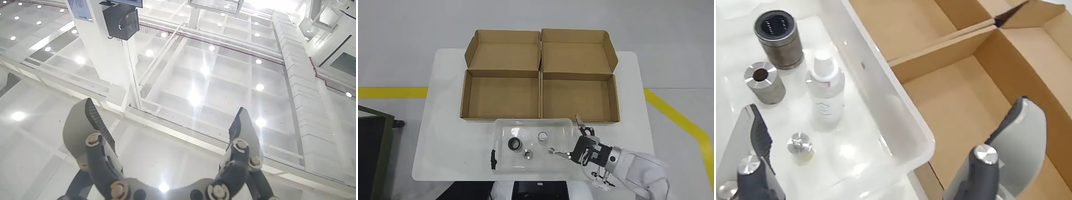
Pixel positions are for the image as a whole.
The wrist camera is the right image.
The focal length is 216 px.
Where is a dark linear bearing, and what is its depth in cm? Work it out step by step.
Position in the image: (779, 40)
Edges: (767, 12), (795, 66)
Apparent size = √((795 - 767)² + (66 - 12)²) = 61 px
True size ≈ 8.0 cm
Depth = focal length × true size / apparent size = 216 × 8.0 / 61 = 28.3 cm
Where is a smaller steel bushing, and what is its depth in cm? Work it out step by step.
Position in the image: (764, 82)
Edges: (754, 63), (775, 104)
Apparent size = √((775 - 754)² + (104 - 63)²) = 46 px
True size ≈ 5.8 cm
Depth = focal length × true size / apparent size = 216 × 5.8 / 46 = 27.2 cm
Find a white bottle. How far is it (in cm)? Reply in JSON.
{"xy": [826, 91], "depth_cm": 20.7}
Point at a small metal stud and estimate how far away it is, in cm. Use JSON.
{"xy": [801, 147], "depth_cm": 23.3}
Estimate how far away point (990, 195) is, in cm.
7.2
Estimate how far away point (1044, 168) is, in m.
0.309
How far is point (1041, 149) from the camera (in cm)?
8.3
